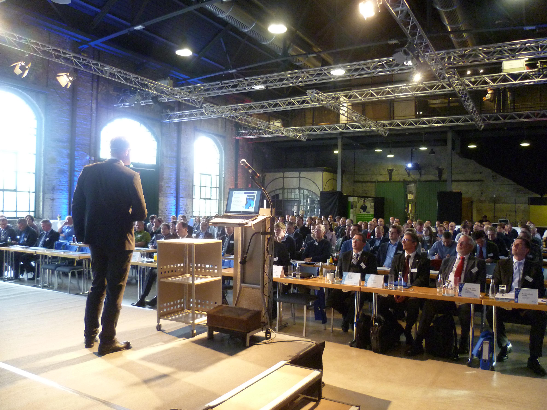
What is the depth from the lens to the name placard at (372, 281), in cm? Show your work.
Opposite edges: (364, 279), (383, 281)
Physical size across the view ~ 22.3 cm
Size in pixels = sqrt((383 - 364)**2 + (281 - 279)**2) = 19 px
Focal length ~ 440 px
Depth = focal length * physical size / size in pixels = 440 * 22.3 / 19 = 516.4 cm
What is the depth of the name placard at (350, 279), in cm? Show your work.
Opposite edges: (342, 278), (361, 278)
Physical size across the view ~ 22.2 cm
Size in pixels = 361 - 342 = 19 px
Depth = focal length * physical size / size in pixels = 440 * 22.2 / 19 = 514.1 cm
